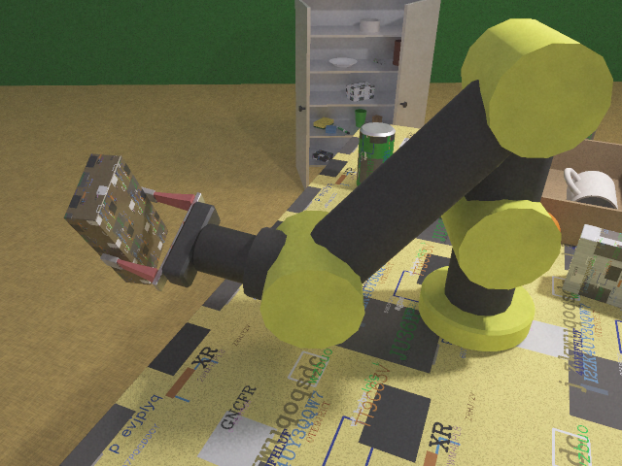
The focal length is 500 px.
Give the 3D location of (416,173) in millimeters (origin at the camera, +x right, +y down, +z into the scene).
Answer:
(106, -60, 510)

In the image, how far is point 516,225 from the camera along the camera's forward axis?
544mm

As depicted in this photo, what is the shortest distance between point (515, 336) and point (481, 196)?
0.188m

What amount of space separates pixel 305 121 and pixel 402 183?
72.00 inches

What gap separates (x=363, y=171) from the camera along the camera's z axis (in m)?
0.964

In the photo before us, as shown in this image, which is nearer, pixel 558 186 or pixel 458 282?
pixel 458 282

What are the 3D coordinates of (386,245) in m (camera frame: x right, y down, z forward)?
(0.079, 0.013, 0.529)

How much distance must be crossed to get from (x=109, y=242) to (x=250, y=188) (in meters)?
1.945

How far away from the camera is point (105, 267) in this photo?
1.939m

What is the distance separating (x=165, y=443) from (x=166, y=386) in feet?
0.245

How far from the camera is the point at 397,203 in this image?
1.694 ft

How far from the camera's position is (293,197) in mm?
2432

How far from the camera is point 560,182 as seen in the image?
3.365 ft

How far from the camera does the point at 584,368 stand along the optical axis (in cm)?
61.2

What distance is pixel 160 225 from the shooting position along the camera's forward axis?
27.42 inches

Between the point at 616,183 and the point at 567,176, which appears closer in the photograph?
the point at 567,176
